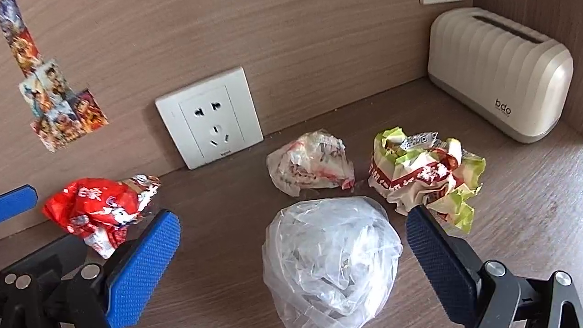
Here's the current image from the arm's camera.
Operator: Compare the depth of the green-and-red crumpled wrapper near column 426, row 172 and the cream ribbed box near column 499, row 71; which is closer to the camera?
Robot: green-and-red crumpled wrapper
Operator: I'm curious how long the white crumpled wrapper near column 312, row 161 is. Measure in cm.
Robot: 6.3
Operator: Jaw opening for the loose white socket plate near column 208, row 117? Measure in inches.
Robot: 3.3
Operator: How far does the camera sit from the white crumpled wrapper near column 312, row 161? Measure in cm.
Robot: 21.0
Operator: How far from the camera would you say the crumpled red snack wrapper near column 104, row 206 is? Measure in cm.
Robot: 18.8
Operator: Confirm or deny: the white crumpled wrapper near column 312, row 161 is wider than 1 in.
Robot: Yes
